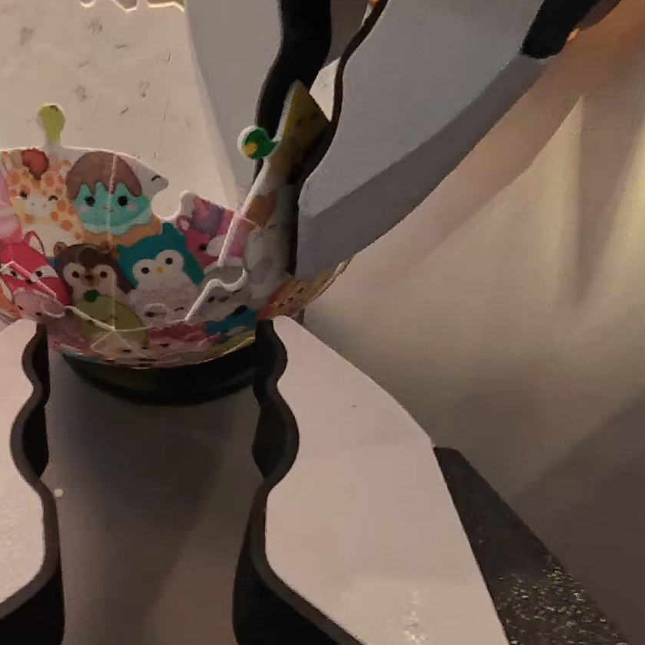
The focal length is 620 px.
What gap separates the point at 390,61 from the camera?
0.347ft

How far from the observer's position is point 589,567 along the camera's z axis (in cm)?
17.7

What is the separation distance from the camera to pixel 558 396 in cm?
21.0

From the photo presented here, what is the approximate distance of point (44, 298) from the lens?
0.411 feet

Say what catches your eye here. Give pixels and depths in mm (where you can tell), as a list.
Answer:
- table [618,346]: 225 mm
- black ring stand [161,382]

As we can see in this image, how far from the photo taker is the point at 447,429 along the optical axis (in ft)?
0.651

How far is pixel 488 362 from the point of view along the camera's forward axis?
0.710ft

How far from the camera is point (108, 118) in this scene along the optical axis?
198mm

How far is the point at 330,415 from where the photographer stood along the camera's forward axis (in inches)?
3.97
